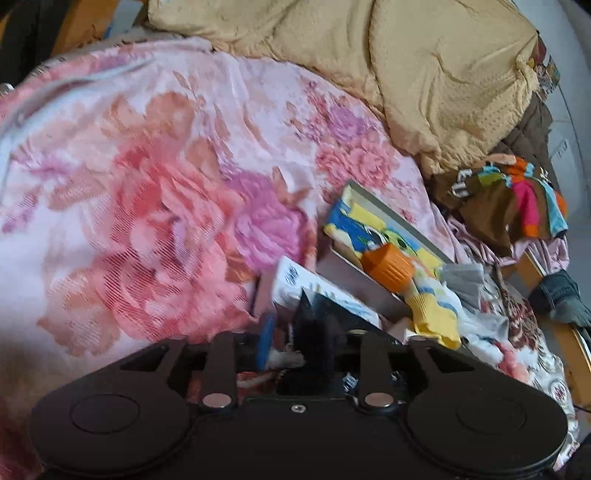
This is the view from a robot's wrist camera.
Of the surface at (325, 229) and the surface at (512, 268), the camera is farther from the surface at (512, 268).
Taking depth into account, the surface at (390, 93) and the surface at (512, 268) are 626 mm apart.
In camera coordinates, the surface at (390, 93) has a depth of 681 mm.
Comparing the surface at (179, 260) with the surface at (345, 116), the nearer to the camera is the surface at (179, 260).
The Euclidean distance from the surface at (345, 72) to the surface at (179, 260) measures 703 mm.
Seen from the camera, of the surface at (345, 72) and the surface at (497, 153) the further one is the surface at (497, 153).
